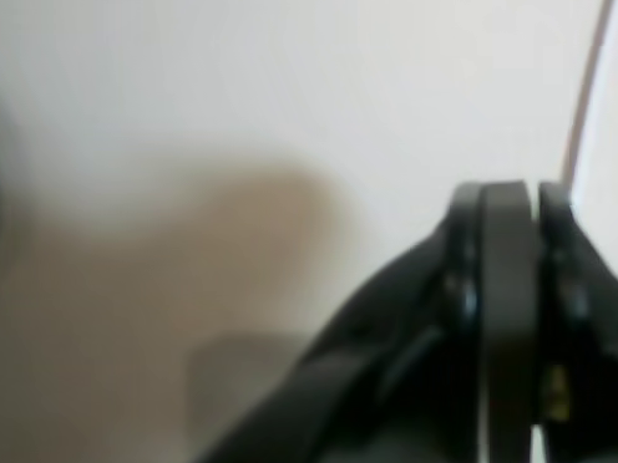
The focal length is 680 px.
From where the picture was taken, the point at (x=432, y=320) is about 8.9 cm away.
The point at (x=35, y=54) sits 23.2 cm from the camera.
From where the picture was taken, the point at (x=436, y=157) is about 17.4 cm away.
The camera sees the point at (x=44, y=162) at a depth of 23.3 cm.
